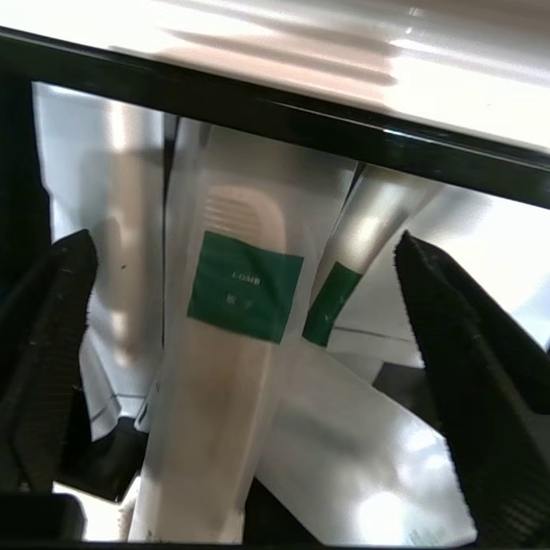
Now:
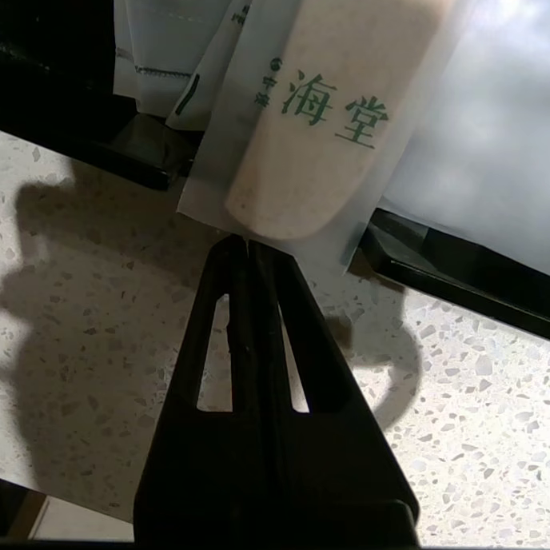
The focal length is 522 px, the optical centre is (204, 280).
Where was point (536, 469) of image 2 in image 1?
out of view
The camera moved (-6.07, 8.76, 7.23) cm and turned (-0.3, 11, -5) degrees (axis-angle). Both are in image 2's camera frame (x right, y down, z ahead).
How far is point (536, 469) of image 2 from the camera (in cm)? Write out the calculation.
Match in image 1: out of view, so can't triangulate
Estimated depth ≈ 17.7 cm
